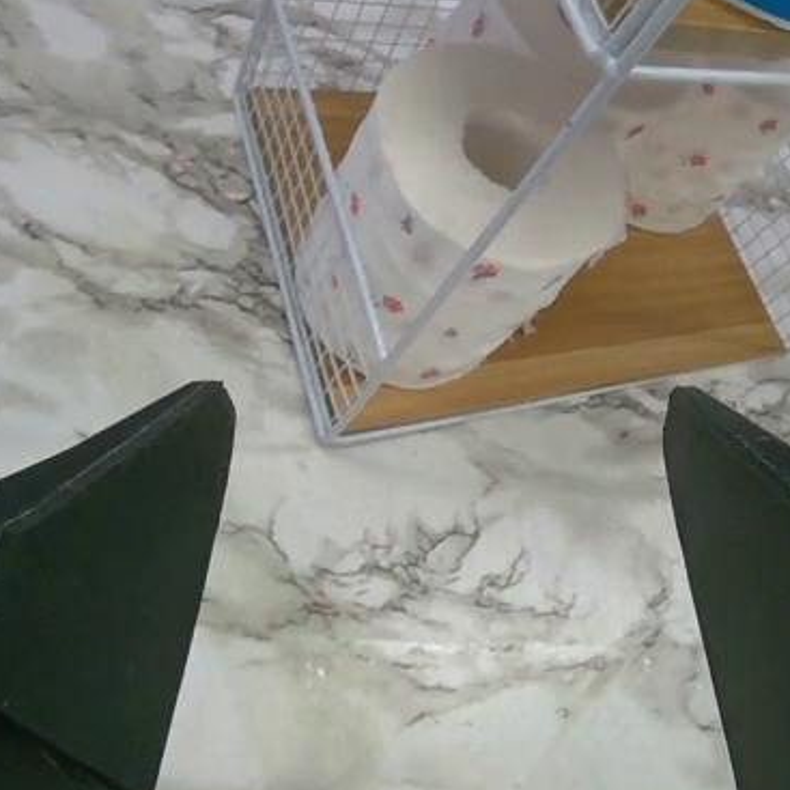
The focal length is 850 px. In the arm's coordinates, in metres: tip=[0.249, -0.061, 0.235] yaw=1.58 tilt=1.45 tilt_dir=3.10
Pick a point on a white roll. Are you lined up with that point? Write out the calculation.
White roll: at (461, 119)
Where the gripper would land if lowered vertically: (219, 638)
Offset right in the picture ≈ 0.042 m
Offset up in the picture ≈ 0.170 m
Picture right, in the arm's axes = (cos(yaw), sin(yaw)) = (cos(1.58), sin(1.58)) = (-0.009, 1.000)
Picture up, in the arm's axes = (-sin(yaw), cos(yaw)) = (-1.000, -0.009)
Move = offset right × picture right + offset up × picture up = 0.042 × (-0.009, 1.000) + 0.170 × (-1.000, -0.009) = (-0.170, 0.040) m
Target = tip + move = (0.249, -0.061) + (-0.170, 0.040) = (0.079, -0.021) m
Length of the move = √((-0.170)² + 0.040²) = 0.175 m
Lined up (within 0.02 m)? 0.175 ≥ 0.02, so no
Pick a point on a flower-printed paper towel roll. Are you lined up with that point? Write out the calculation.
Flower-printed paper towel roll: at (687, 153)
Where the gripper would land if lowered vertically: (219, 638)
Offset right in the picture ≈ 0.194 m
Offset up in the picture ≈ 0.249 m
Picture right, in the arm's axes = (cos(yaw), sin(yaw)) = (cos(1.58), sin(1.58)) = (-0.009, 1.000)
Picture up, in the arm's axes = (-sin(yaw), cos(yaw)) = (-1.000, -0.009)
Move = offset right × picture right + offset up × picture up = 0.194 × (-0.009, 1.000) + 0.249 × (-1.000, -0.009) = (-0.251, 0.192) m
Target = tip + move = (0.249, -0.061) + (-0.251, 0.192) = (-0.002, 0.131) m
Length of the move = √((-0.251)² + 0.192²) = 0.316 m
Lined up (within 0.02 m)? 0.316 ≥ 0.02, so no
